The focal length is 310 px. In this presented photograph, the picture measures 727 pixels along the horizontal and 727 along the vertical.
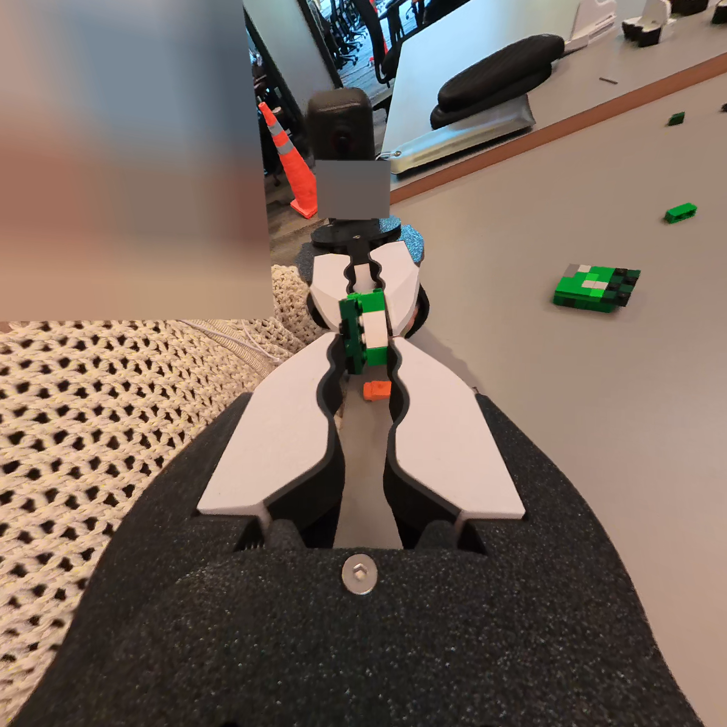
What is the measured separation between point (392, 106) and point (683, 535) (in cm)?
92.7

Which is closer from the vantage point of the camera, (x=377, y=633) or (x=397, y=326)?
(x=377, y=633)

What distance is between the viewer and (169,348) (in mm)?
183

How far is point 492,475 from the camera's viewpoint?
70 mm

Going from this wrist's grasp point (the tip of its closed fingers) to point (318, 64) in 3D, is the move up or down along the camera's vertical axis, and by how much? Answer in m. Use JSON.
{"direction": "up", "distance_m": 0.580}

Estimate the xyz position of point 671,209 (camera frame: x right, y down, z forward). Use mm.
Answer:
(262, -131, 260)

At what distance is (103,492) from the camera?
13.5 cm

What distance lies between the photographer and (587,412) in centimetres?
20.8

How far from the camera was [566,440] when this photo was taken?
20.4cm

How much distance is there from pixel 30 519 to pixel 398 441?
0.152 m

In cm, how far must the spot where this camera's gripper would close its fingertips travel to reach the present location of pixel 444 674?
11.5

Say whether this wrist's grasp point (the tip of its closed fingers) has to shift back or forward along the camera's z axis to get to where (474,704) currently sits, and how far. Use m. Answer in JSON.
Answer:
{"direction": "back", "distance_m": 0.106}

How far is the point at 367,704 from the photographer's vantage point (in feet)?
0.123

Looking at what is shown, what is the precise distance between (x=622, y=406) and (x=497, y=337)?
0.101 m

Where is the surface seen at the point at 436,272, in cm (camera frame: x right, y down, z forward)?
(8.6, -10.6, 35.6)

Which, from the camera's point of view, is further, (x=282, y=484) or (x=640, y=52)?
(x=640, y=52)

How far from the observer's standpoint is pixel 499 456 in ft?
0.243

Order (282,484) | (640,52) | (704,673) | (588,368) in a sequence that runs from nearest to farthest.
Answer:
(282,484) → (704,673) → (588,368) → (640,52)

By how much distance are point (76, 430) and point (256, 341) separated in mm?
126

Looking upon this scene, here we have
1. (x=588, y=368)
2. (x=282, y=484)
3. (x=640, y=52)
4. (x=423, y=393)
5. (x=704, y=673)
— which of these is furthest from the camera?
(x=640, y=52)

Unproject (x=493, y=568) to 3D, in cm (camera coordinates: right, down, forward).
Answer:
(2.1, 3.4, 5.0)

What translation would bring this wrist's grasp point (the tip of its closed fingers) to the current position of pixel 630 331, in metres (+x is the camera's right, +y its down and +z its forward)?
(0.197, -0.014, 0.083)

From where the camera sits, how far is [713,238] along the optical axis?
23.9cm

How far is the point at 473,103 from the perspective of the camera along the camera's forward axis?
19.34 inches

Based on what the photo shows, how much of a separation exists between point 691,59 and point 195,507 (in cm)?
62.2

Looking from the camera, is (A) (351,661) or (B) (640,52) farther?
(B) (640,52)

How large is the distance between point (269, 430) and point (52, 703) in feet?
0.168
